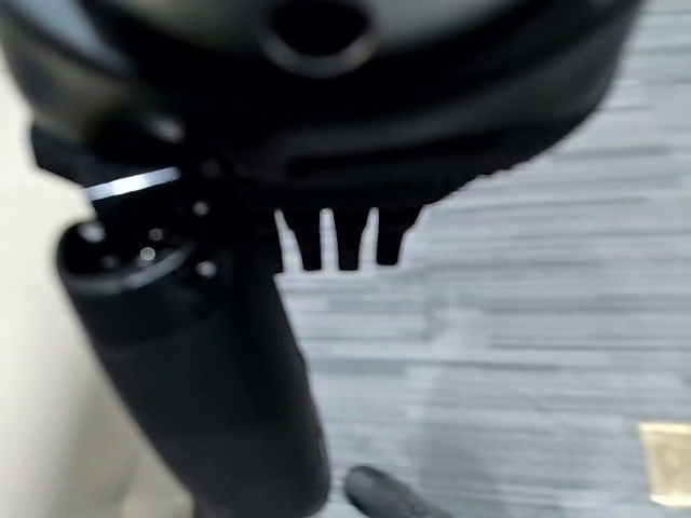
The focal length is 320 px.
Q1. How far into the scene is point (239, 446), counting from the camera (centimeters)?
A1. About 8.4 cm.

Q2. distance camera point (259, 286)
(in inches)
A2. It's roughly 3.0 in from the lens.

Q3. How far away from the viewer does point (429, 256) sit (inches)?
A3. Its depth is about 27.2 in.

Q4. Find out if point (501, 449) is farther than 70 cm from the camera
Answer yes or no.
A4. No

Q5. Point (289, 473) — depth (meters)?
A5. Its depth is about 0.098 m.

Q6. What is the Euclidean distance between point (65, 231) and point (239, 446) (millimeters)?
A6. Around 63 mm.

